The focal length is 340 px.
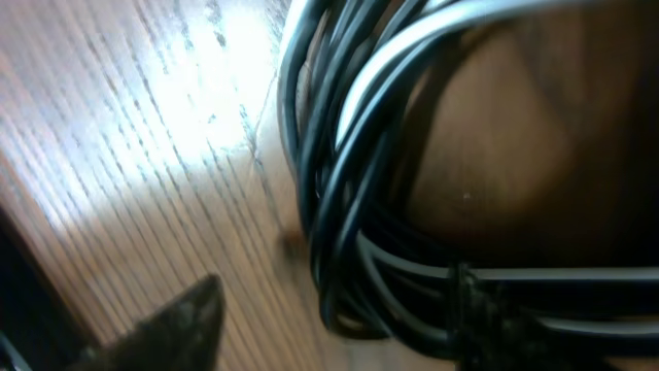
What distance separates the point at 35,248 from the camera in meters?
0.14

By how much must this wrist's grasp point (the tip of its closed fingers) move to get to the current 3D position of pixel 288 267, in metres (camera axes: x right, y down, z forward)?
(-0.014, -0.004, 0.028)

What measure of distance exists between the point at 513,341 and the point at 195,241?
106mm

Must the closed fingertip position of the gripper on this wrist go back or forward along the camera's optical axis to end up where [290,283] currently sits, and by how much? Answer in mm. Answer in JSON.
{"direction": "forward", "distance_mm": 30}

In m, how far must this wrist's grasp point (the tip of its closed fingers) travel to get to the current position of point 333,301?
0.01

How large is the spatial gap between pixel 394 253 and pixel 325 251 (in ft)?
0.08

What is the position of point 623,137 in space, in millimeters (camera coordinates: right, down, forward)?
(81, -13, 90)

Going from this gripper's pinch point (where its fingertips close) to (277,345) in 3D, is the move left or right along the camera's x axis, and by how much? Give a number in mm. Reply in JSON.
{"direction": "left", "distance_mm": 20}

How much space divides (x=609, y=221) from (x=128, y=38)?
0.16 m

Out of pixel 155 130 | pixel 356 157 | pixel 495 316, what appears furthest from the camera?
pixel 155 130

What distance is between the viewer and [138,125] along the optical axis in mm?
113

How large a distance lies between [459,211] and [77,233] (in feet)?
0.48

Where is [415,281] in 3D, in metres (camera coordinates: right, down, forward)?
(0.029, 0.031, 0.107)

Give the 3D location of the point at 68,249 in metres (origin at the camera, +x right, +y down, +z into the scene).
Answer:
(-0.108, 0.028, 0.138)

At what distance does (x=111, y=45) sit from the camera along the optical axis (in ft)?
0.34

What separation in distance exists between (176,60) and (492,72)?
3.63 inches

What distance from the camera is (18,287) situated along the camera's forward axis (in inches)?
5.73

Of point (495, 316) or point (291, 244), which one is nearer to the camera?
point (495, 316)

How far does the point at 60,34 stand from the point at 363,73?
9.9cm

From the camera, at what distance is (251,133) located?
10.7cm

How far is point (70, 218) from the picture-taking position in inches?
5.21

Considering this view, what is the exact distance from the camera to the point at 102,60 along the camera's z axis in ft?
0.35

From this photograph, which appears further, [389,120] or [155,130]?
[155,130]

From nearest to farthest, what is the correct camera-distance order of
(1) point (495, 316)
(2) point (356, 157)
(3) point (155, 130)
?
(1) point (495, 316)
(2) point (356, 157)
(3) point (155, 130)

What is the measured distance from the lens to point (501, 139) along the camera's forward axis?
0.09m

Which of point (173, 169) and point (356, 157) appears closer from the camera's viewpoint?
point (356, 157)

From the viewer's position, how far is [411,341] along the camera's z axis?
0.358 ft
